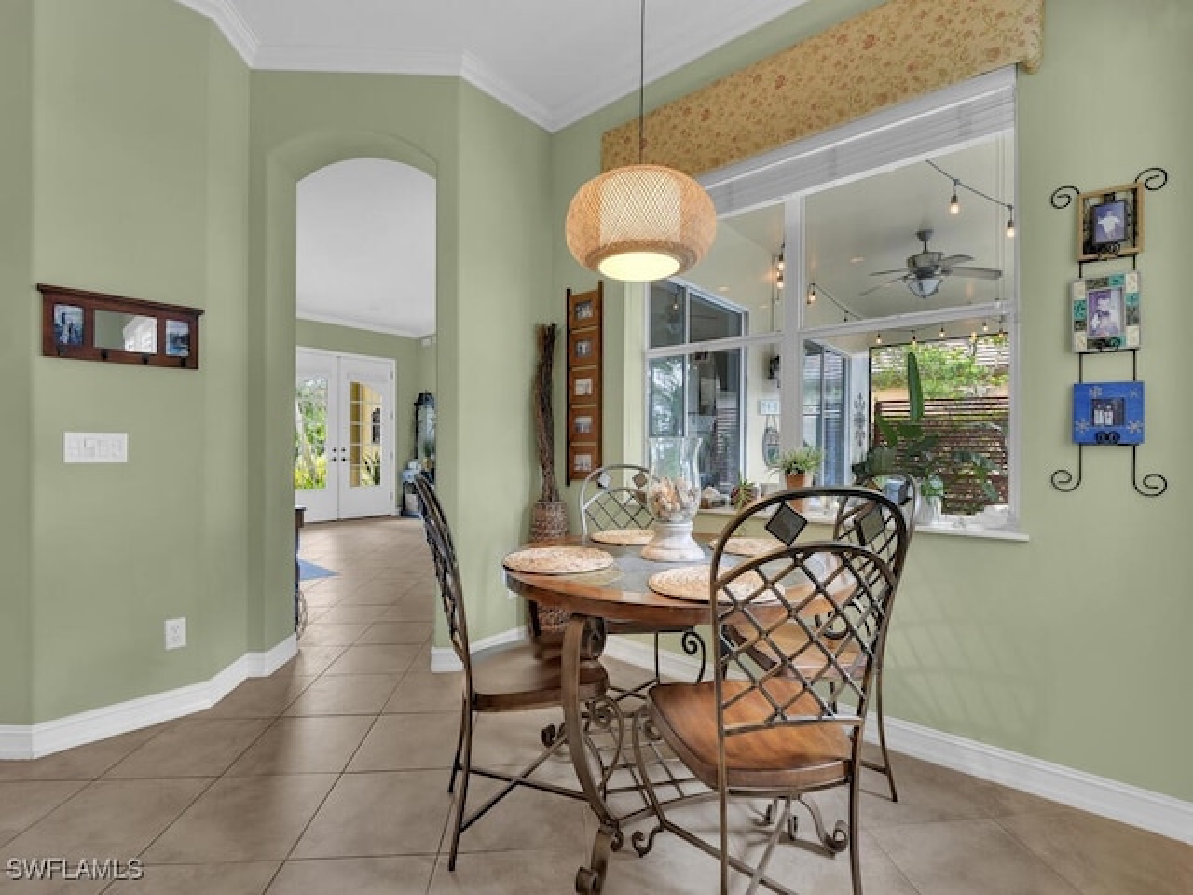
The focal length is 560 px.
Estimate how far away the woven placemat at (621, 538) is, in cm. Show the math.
Edges: (589, 536), (653, 536)
Actual size ≈ 24.9 cm
Size in pixels = 653 - 589 = 64 px
Distance from the camera = focal length · actual size / size in pixels = 560 · 24.9 / 64 = 217.9 cm
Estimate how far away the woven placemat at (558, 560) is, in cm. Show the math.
Edges: (502, 563), (613, 557)
Actual size ≈ 34.5 cm
Size in pixels = √((613 - 502)² + (563 - 557)²) = 111 px
Distance from the camera = focal length · actual size / size in pixels = 560 · 34.5 / 111 = 174.1 cm
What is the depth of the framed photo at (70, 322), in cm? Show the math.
Edges: (68, 304), (68, 345)
Actual size ≈ 15.7 cm
Size in pixels = 345 - 304 = 41 px
Distance from the camera = focal length · actual size / size in pixels = 560 · 15.7 / 41 = 214.4 cm
